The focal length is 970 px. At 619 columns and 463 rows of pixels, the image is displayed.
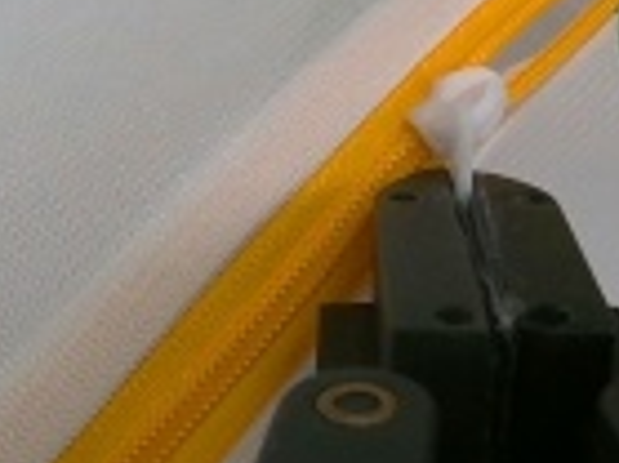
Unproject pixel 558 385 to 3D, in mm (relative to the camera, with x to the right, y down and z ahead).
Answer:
(22, 13, 82)

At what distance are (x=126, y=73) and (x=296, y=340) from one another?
4.2cm

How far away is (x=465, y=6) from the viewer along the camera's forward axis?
0.162m

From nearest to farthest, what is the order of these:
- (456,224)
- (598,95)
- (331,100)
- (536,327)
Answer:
1. (536,327)
2. (456,224)
3. (331,100)
4. (598,95)

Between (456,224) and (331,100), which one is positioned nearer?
(456,224)

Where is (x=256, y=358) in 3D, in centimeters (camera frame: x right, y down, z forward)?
(-0.6, 1.5, 11.9)

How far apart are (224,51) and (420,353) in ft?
0.228

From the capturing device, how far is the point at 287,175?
0.132 m

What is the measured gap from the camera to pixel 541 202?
0.112 m

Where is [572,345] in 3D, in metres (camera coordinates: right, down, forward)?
(0.023, 0.010, 0.082)

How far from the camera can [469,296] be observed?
8.8 cm

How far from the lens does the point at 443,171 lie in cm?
13.2

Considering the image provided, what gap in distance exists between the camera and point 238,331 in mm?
117

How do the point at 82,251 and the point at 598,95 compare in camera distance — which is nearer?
the point at 82,251

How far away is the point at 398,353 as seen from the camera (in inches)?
3.29

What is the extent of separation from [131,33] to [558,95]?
81 millimetres

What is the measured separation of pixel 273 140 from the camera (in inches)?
5.27

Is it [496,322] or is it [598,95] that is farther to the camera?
[598,95]

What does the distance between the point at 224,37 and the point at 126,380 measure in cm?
5.3

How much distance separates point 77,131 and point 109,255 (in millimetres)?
18

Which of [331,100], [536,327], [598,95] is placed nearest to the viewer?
[536,327]

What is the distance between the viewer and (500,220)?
10.4 centimetres
